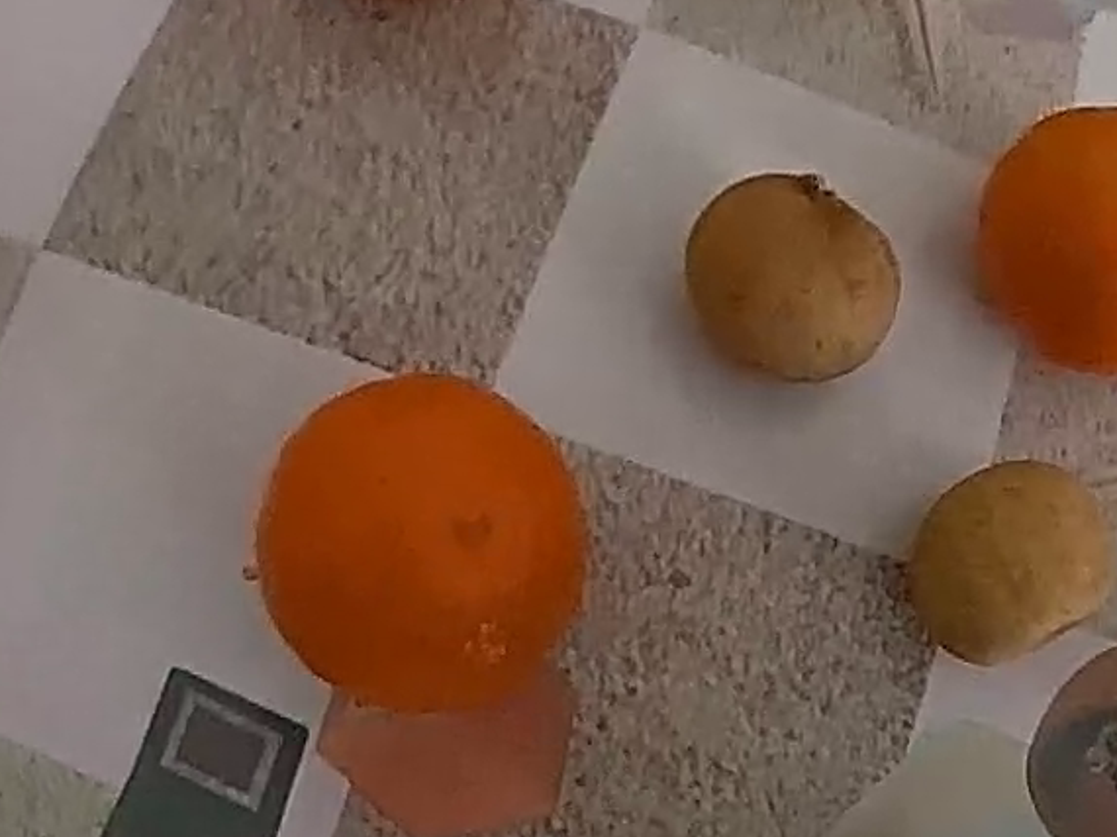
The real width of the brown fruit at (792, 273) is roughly 2.7 centimeters.
